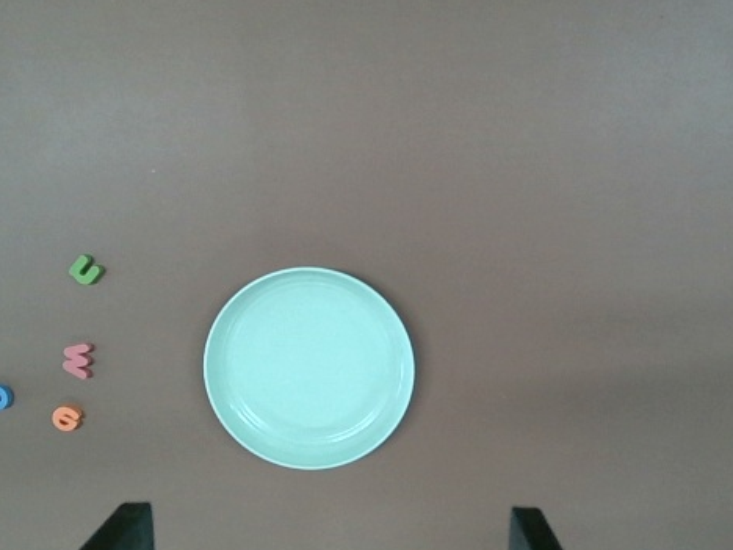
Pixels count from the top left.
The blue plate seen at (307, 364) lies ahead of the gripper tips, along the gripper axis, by 43cm.
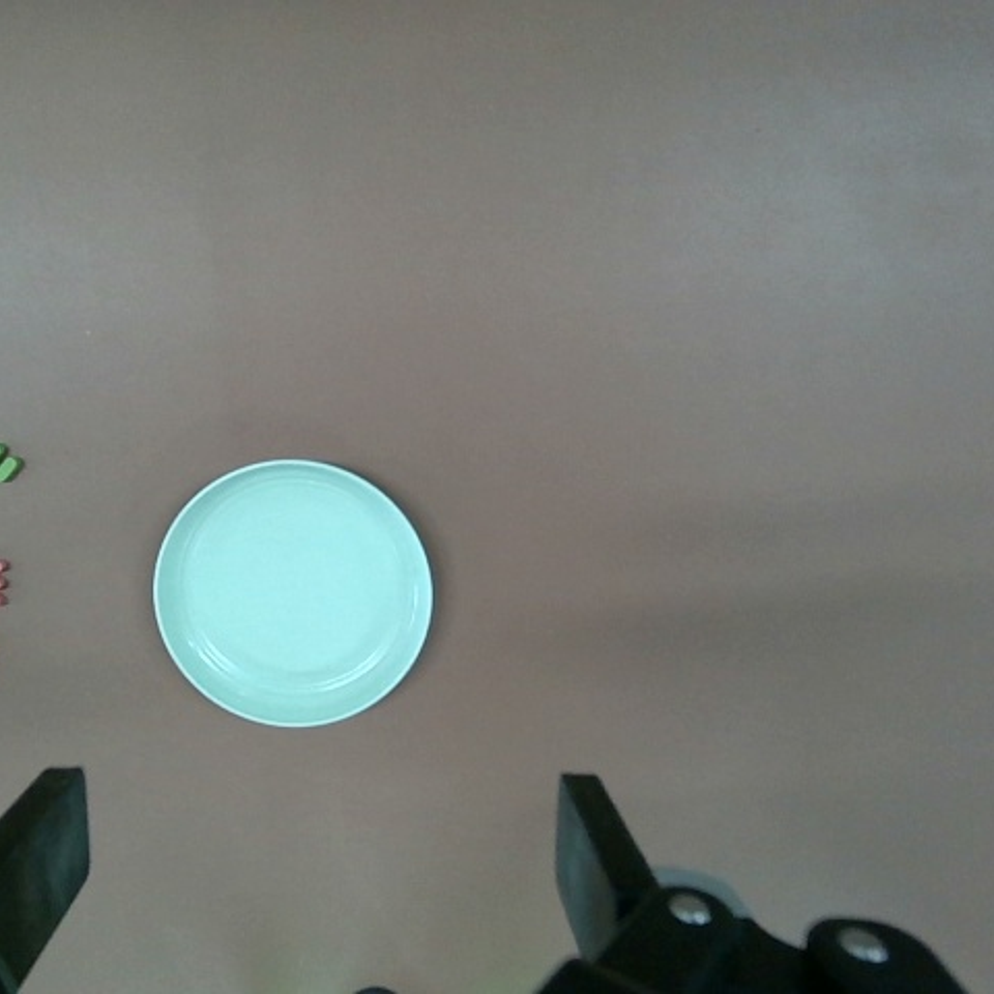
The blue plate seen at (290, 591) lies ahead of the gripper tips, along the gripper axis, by 43cm.
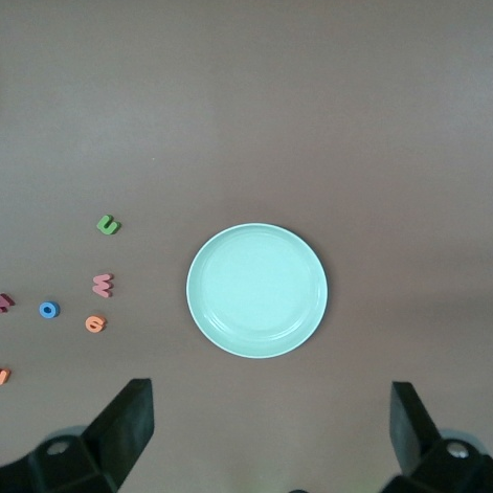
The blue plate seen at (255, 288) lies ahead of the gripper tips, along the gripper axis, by 43cm.
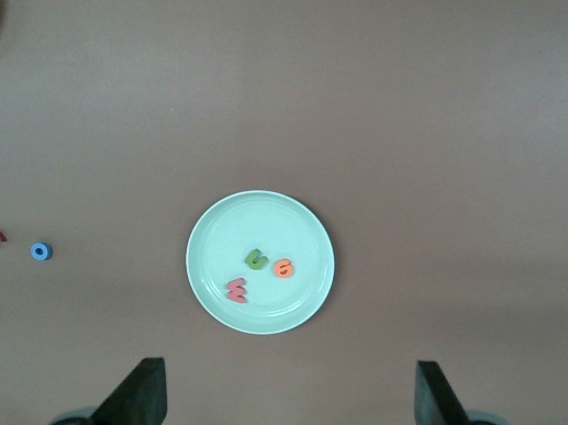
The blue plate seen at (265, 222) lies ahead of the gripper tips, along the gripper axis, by 42cm.
